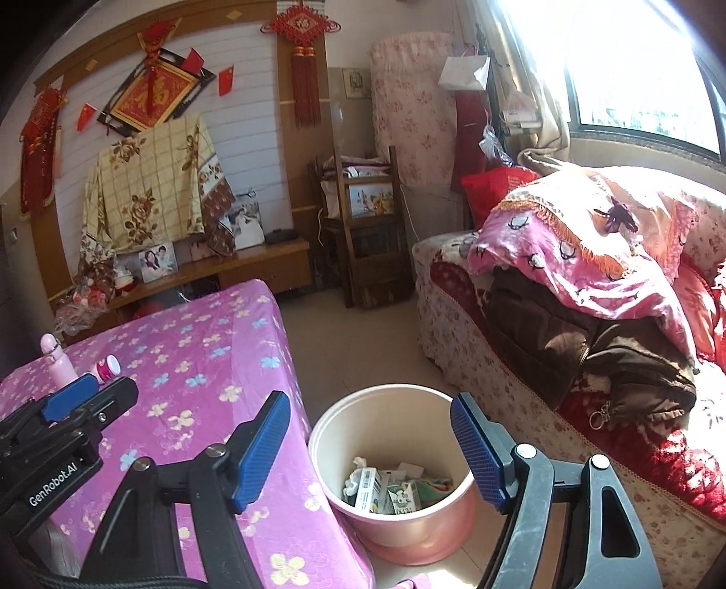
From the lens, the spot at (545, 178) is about 65.5 centimetres away.
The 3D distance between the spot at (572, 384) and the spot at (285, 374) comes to 53.0 centimetres.
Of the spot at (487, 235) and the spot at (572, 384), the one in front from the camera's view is the spot at (572, 384).
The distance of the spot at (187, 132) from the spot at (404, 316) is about 170.1 centimetres.
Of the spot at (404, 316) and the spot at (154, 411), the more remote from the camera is the spot at (404, 316).
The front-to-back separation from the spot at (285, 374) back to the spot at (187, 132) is 65.5 centimetres.
